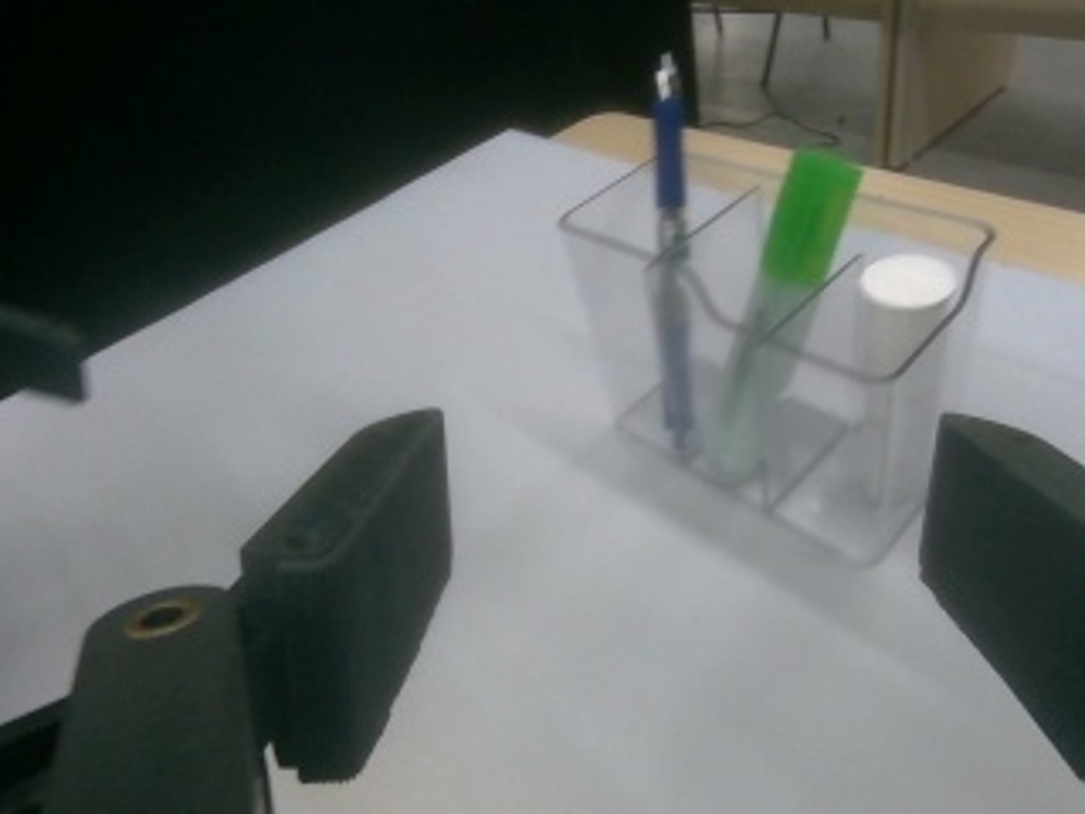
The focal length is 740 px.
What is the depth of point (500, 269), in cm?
43.8
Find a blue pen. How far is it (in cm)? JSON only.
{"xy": [673, 313], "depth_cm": 24.0}
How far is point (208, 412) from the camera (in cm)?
38.3
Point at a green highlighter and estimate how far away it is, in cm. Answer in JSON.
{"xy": [822, 178], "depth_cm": 22.8}
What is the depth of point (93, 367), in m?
0.434
